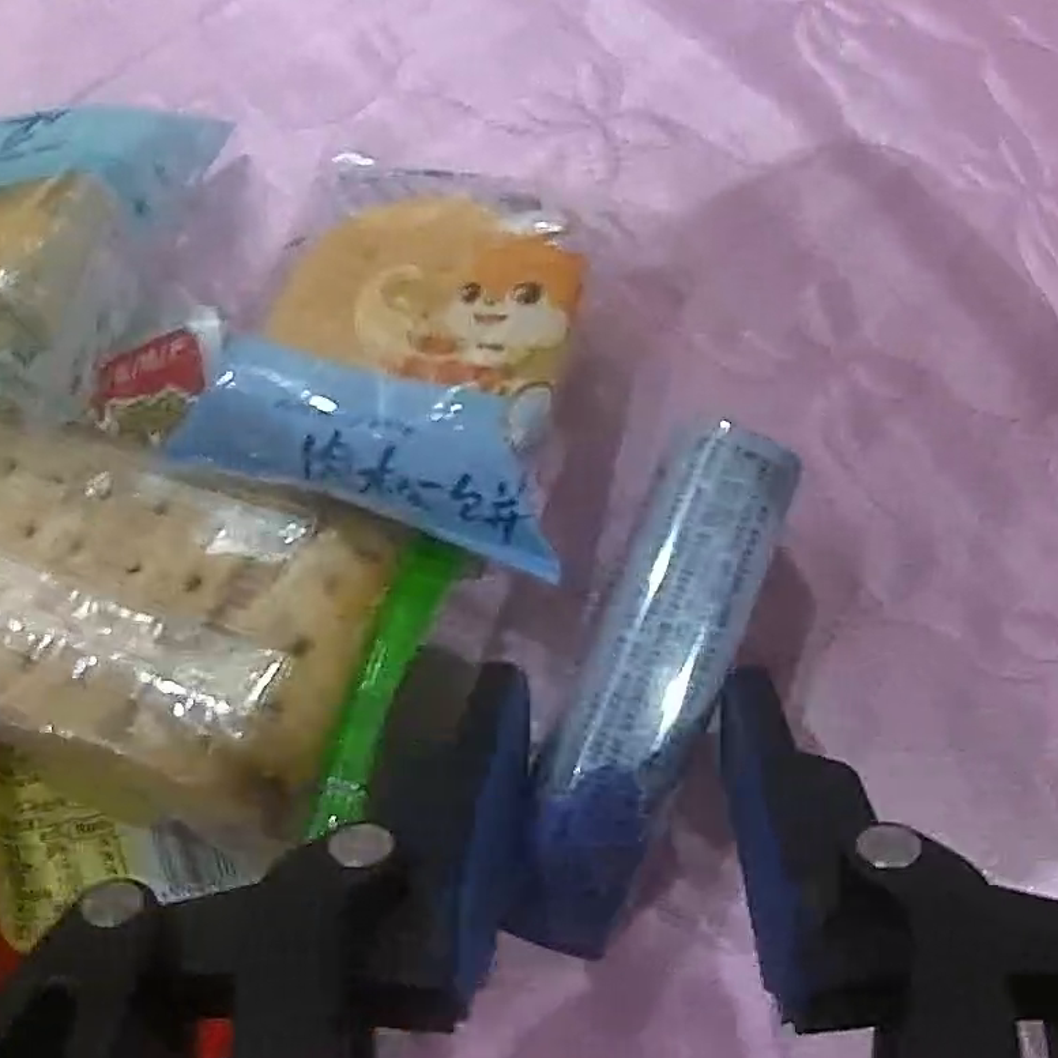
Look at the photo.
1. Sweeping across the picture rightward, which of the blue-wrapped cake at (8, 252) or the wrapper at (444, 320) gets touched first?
the blue-wrapped cake
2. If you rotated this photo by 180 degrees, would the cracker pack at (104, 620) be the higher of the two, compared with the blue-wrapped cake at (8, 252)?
yes
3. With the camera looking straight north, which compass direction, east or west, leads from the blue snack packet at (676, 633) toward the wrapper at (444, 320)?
west
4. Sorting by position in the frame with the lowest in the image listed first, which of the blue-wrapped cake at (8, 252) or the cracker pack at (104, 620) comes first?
the cracker pack
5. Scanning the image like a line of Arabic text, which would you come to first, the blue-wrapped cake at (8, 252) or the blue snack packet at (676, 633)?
the blue snack packet
